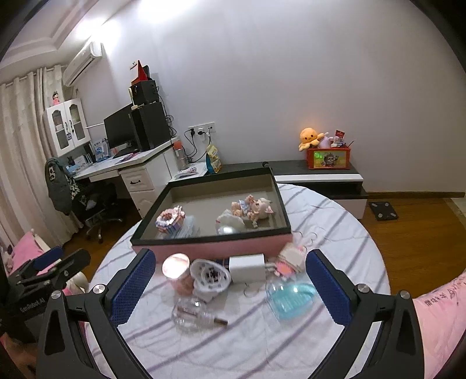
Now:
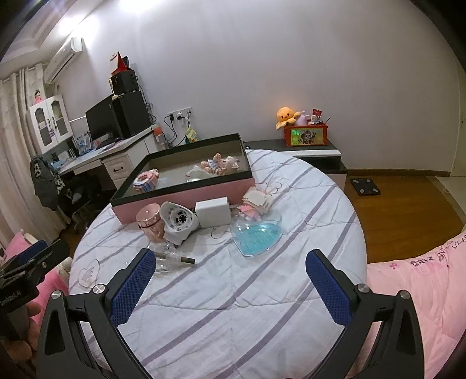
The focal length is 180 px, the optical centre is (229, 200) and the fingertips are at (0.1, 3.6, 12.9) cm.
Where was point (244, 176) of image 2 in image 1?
[281, 232]
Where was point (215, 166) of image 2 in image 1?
[247, 209]
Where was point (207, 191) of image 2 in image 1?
[241, 245]
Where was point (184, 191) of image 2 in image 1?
[216, 243]
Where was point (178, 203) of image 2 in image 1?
[210, 258]
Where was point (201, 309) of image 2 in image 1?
[233, 370]
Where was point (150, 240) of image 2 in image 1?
[176, 291]
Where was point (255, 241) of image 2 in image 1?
[290, 304]
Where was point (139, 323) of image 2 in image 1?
[169, 377]
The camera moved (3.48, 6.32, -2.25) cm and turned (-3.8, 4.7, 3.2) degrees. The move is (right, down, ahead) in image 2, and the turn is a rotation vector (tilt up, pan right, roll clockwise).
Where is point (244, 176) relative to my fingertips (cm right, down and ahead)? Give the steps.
Match in image 1: (281, 232)
Lens distortion: small
Corrected for the turn = (281, 232) rotated by (3.8, -4.7, -3.2) degrees = (266, 217)
Shift in y = 217 - 176 = 41 px
Pixels from centre = 217 - 200 = 17 px
Depth = (focal length * move down - pixels from centre * move ahead) / shift = (180 * 6.32 - 17 * (-2.25)) / 41 = (1137.6 - (-38.25)) / 41 = 1175.85 / 41 = 28.7 cm
Right of the camera = (x - centre x) * depth / focal length = (244 - 229) * 28.7 / 180 = 2.4 cm
Down from the camera = (y - centre y) * depth / focal length = (176 - 200) * 28.7 / 180 = -3.8 cm
Offset = (right, down, depth) - fingertips = (2.4, -3.8, 28.7) - (0.1, 3.6, 12.9) = (2.3, -7.4, 15.8) cm
Between the fingers? no
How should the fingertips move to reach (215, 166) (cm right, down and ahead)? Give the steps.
Match in image 1: (247, 209)
Lens distortion: small
Corrected for the turn = (247, 209) rotated by (3.8, -4.7, -3.2) degrees = (232, 196)
Shift in y = 196 - 166 = 30 px
Pixels from centre = 196 - 200 = -4 px
Depth = (focal length * move down - pixels from centre * move ahead) / shift = (180 * 6.32 - (-4) * (-2.25)) / 30 = (1137.6 - 9) / 30 = 1128.6 / 30 = 37.6 cm
Right of the camera = (x - centre x) * depth / focal length = (215 - 229) * 37.6 / 180 = -2.9 cm
Down from the camera = (y - centre y) * depth / focal length = (166 - 200) * 37.6 / 180 = -7.1 cm
Offset = (right, down, depth) - fingertips = (-2.9, -7.1, 37.6) - (0.1, 3.6, 12.9) = (-3.0, -10.7, 24.7) cm
Between the fingers? no
